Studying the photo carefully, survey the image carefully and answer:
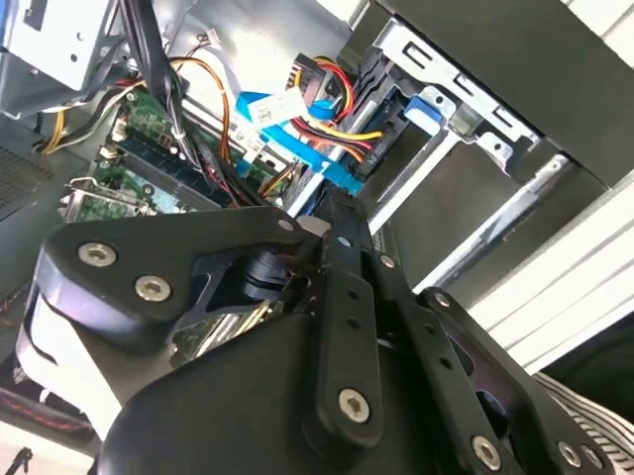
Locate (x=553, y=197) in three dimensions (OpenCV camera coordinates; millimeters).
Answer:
(106, -17, 174)

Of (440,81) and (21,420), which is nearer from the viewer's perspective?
(440,81)

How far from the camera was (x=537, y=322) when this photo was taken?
0.437m

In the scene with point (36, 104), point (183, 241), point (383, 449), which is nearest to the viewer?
point (383, 449)

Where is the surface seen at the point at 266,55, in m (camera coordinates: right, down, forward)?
(-0.038, -0.143, 0.311)

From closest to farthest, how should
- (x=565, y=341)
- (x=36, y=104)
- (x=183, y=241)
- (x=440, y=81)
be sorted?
(x=183, y=241) → (x=440, y=81) → (x=36, y=104) → (x=565, y=341)

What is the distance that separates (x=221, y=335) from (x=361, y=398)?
0.312m

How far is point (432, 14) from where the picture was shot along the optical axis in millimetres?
141

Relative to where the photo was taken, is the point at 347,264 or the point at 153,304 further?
the point at 347,264

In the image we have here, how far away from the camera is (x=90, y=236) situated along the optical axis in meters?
0.074

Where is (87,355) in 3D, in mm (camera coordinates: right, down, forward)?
(-37, 20, 64)

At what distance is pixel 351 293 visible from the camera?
0.092 m

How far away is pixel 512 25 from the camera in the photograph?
0.141 m

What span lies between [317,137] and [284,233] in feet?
0.274

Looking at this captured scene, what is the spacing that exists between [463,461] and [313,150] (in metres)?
0.145

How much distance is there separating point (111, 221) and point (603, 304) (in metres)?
0.493

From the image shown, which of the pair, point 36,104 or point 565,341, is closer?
point 36,104

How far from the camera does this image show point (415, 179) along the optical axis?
0.194 m

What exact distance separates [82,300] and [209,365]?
24mm

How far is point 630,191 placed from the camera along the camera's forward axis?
350 mm

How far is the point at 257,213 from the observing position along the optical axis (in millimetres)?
112

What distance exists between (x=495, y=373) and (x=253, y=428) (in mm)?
68

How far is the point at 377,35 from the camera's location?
0.150 meters
